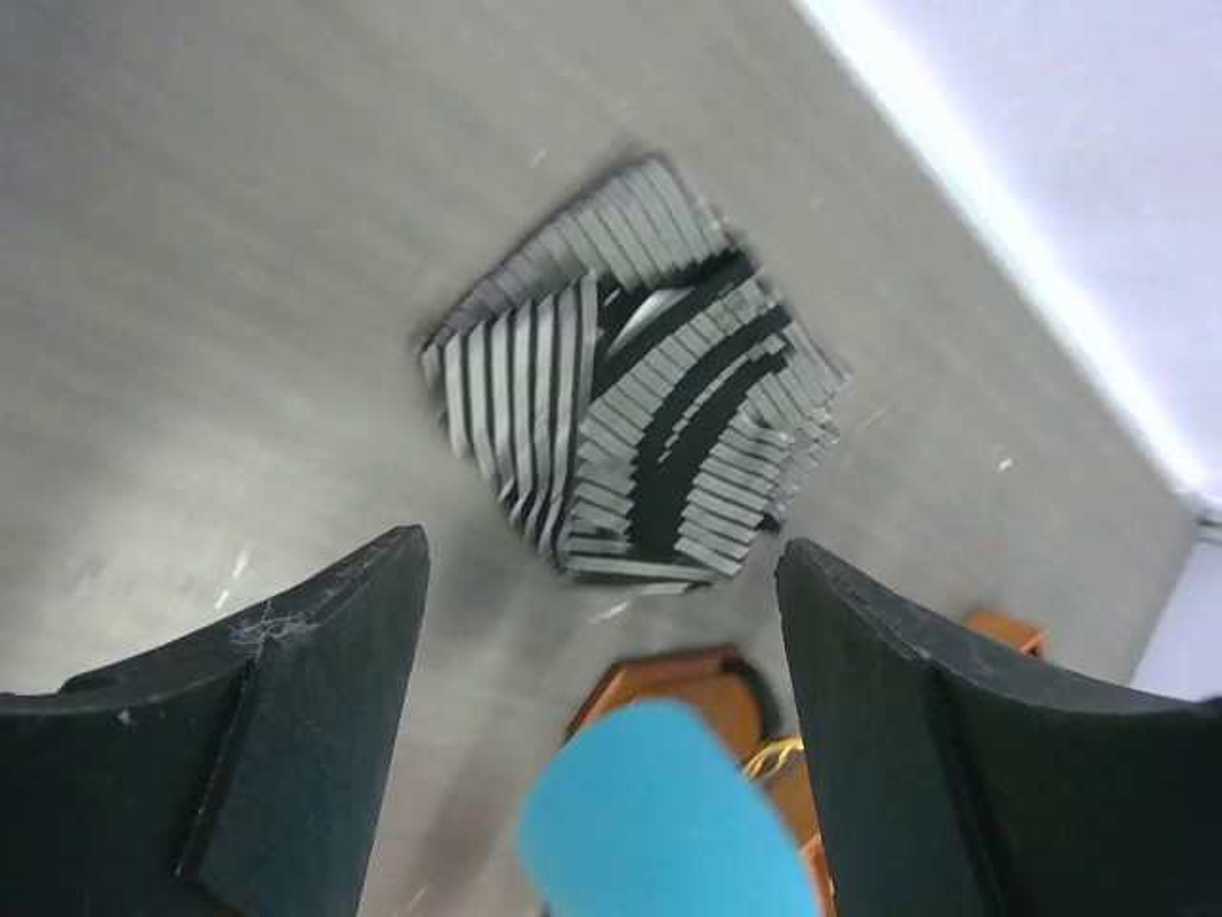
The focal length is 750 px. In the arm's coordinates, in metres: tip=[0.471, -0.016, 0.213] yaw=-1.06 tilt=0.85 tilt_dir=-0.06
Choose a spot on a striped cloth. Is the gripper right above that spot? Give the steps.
Striped cloth: pixel (638, 392)
Going straight down, the gripper lands at: (357, 420)
Error right in the image ≈ 0.136 m
Error up in the image ≈ 0.007 m
Image right, in the arm's axes = (cos(yaw), sin(yaw)) = (cos(-1.06), sin(-1.06)) = (0.489, -0.872)
Image up, in the arm's axes = (-sin(yaw), cos(yaw)) = (0.872, 0.489)
Move = error right × image right + error up × image up = 0.136 × (0.489, -0.872) + 0.007 × (0.872, 0.489) = (0.073, -0.115) m
Goal = tip + move = (0.471, -0.016) + (0.073, -0.115) = (0.544, -0.131) m
Length of the move = √(0.073² + (-0.115)²) = 0.136 m
Lined up (within 0.02 m)? 0.136 ≥ 0.02, so no
